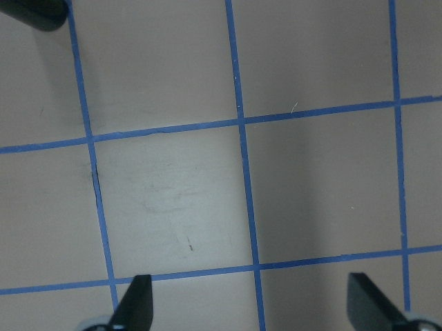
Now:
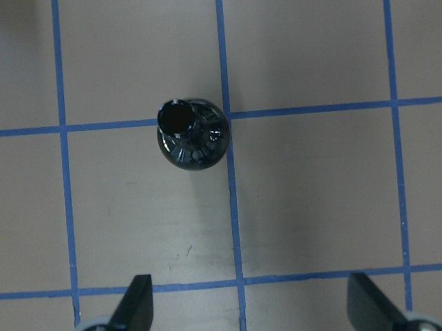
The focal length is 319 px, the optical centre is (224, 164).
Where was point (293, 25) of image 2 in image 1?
out of view
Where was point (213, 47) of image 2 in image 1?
out of view
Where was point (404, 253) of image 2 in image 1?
[238, 106]
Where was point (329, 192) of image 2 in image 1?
[165, 50]
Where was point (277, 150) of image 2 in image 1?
[114, 12]
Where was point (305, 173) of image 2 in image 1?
[142, 33]
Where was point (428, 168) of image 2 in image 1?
[258, 23]
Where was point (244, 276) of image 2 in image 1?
[93, 133]
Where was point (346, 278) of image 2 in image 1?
[187, 132]
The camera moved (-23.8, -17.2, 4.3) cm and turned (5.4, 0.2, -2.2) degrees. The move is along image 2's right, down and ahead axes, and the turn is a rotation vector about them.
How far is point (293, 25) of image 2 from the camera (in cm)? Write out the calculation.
Same point in image 1: out of view, so can't triangulate
Estimated depth ≈ 46.1 cm
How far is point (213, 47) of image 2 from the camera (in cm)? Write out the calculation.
Same point in image 1: out of view, so can't triangulate
Estimated depth ≈ 46.4 cm
